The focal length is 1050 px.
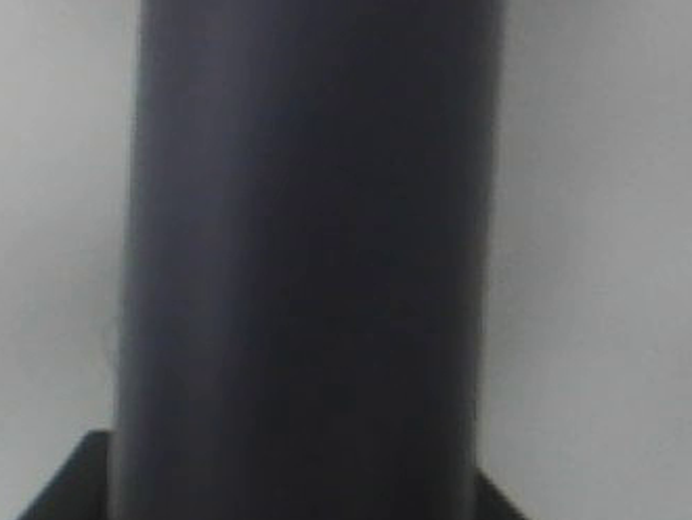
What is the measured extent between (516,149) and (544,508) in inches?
2.53

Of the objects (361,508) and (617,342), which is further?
(617,342)

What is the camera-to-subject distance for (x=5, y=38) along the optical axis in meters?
0.152

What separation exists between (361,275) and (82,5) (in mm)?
88

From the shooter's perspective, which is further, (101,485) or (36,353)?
(36,353)

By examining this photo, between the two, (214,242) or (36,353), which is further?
(36,353)

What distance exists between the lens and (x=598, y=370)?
0.611 ft

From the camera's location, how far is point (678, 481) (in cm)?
19.5

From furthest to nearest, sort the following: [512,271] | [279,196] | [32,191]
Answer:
[512,271], [32,191], [279,196]

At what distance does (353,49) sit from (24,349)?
0.099 meters

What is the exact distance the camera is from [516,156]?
0.570ft

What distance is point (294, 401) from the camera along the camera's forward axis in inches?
3.28

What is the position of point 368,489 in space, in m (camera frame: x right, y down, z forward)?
(0.002, 0.018, 0.086)

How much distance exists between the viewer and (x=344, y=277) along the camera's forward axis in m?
0.084

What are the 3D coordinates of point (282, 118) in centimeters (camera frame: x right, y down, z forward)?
(-0.5, -1.1, 8.4)

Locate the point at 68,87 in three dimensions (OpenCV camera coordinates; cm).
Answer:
(-4.2, -2.6, 15.5)

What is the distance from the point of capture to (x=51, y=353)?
0.539 feet

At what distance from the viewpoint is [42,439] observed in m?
0.167

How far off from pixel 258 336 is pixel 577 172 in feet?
0.347

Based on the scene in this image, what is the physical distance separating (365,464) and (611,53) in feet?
0.358

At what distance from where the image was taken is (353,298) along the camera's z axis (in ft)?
0.278

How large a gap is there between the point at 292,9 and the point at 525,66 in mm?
93

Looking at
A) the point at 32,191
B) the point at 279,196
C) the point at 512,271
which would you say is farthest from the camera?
the point at 512,271
